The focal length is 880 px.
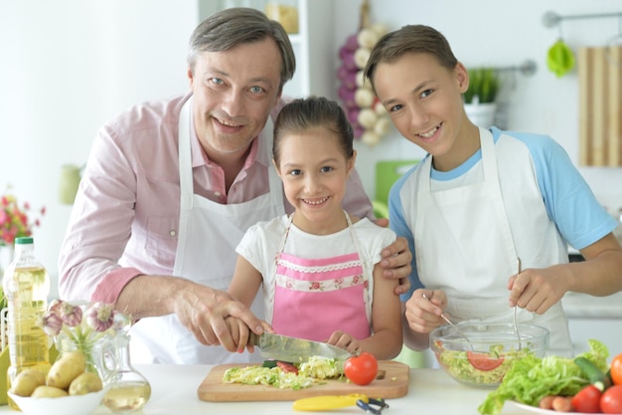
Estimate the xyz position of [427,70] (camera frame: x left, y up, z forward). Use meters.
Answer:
(-0.25, 0.30, 1.90)

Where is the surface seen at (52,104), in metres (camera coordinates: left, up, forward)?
(1.03, 0.41, 3.50)

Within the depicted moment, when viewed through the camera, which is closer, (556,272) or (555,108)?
(556,272)

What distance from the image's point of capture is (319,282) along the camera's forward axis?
1.89 metres

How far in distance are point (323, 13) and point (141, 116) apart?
62.0 inches

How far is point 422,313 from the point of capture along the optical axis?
173 centimetres

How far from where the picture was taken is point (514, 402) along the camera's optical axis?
1356 mm

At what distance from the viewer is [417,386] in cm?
162

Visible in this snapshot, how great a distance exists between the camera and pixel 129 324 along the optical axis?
4.98 feet

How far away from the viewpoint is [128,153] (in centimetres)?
210

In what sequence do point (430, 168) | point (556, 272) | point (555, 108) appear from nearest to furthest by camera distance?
1. point (556, 272)
2. point (430, 168)
3. point (555, 108)

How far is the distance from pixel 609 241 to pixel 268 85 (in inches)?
32.9

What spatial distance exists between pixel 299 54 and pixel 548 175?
1.74m

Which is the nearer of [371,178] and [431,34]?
[431,34]

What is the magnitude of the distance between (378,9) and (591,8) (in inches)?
33.5

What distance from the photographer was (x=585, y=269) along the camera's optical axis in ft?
5.83

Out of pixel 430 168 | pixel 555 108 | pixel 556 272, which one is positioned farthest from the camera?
pixel 555 108

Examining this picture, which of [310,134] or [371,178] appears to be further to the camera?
[371,178]

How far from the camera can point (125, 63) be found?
10.7 feet

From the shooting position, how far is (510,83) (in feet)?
11.5

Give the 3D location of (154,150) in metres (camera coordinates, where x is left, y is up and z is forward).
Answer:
(0.38, 0.14, 2.13)

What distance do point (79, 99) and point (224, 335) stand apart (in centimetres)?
209

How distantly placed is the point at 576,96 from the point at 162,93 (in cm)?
160
